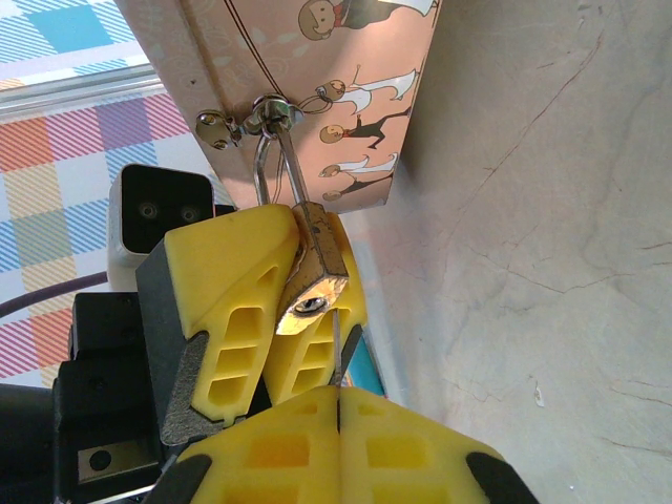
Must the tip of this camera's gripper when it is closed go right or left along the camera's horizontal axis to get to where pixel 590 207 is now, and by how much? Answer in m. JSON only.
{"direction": "right", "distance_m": 0.071}

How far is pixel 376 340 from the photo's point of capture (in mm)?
469

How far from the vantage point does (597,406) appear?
13.2cm

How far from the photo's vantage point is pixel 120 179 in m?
0.17

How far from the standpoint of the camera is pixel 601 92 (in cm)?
10.1

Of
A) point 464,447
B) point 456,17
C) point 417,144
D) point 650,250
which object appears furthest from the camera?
point 417,144

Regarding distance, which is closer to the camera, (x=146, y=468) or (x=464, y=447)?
(x=464, y=447)

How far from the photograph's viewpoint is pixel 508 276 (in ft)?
0.54

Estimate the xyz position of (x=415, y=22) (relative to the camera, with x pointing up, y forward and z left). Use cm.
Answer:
(6.9, 12.2, -2.5)

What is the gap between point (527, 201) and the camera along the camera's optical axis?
14.1cm

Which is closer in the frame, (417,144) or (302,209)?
(302,209)

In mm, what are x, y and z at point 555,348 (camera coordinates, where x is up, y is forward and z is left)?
(-34, 146, -80)

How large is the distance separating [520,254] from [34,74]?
846 mm

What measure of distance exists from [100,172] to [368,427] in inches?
31.86

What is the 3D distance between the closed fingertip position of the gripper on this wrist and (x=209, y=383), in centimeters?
3.9

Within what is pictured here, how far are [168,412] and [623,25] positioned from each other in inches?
5.68

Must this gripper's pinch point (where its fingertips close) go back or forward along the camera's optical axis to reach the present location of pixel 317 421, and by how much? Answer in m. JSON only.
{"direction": "back", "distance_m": 0.018}

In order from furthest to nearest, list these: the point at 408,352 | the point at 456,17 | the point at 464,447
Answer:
the point at 408,352 → the point at 456,17 → the point at 464,447

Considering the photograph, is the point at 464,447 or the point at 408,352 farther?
the point at 408,352

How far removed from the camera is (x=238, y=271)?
104 millimetres

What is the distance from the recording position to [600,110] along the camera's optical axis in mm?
103

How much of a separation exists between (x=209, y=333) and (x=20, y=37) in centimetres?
75.7

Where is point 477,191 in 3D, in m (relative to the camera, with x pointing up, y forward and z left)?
(0.026, 0.172, -0.061)

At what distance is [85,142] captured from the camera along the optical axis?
0.74 meters

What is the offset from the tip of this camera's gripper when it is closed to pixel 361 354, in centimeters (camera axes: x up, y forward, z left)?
(-9.0, 41.7, -3.6)

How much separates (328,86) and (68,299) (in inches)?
28.96

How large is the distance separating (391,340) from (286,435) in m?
0.34
